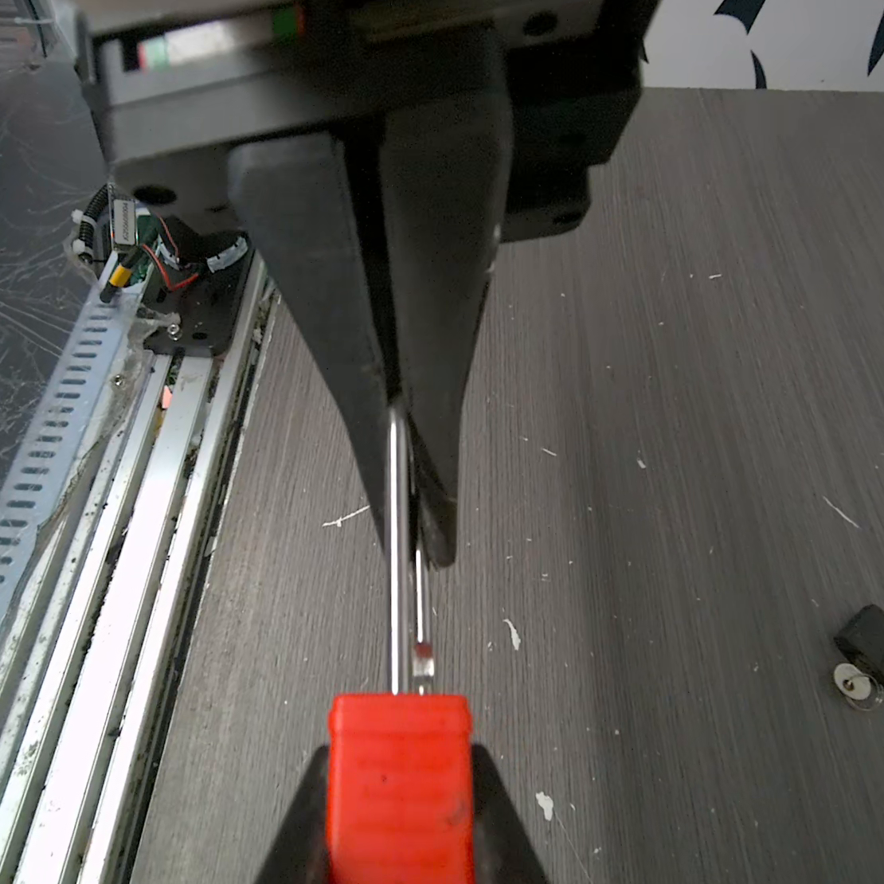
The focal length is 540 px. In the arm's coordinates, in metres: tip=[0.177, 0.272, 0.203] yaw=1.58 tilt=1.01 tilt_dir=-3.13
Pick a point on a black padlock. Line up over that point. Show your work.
Black padlock: at (871, 641)
Spot straight below the gripper: (392, 771)
Gap right in the picture ≈ 0.249 m
Gap up in the picture ≈ 0.063 m
Picture right, in the arm's axes = (cos(yaw), sin(yaw)) = (cos(1.58), sin(1.58)) = (-0.009, 1.000)
Picture up, in the arm's axes = (-sin(yaw), cos(yaw)) = (-1.000, -0.009)
Move = gap right × picture right + gap up × picture up = 0.249 × (-0.009, 1.000) + 0.063 × (-1.000, -0.009) = (-0.065, 0.248) m
New position = tip + move = (0.177, 0.272) + (-0.065, 0.248) = (0.112, 0.520) m
Distance to move = √((-0.065)² + 0.248²) = 0.256 m
Already lined up (within 0.02 m)? 0.256 ≥ 0.02, so no
